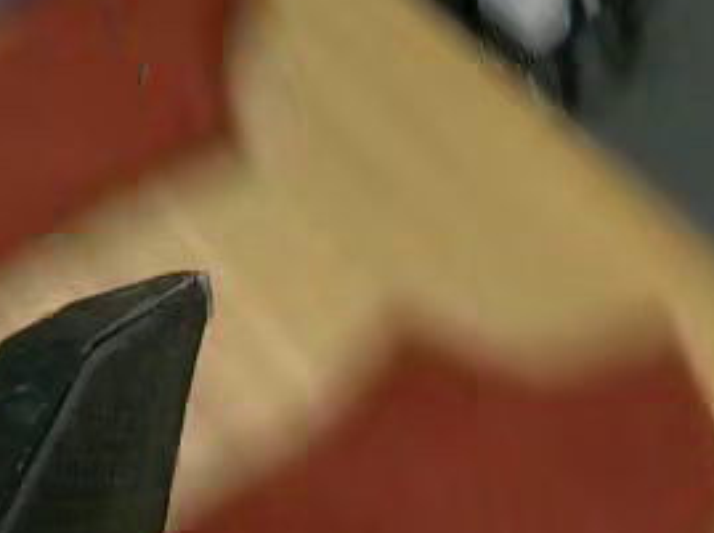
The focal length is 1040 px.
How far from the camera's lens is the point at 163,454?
0.325 ft

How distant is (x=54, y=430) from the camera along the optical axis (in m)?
0.073

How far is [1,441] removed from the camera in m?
0.071

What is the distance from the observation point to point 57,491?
0.237 ft

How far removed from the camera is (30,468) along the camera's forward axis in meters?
0.070

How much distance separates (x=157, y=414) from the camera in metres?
0.096

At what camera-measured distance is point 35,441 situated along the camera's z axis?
7.1 cm
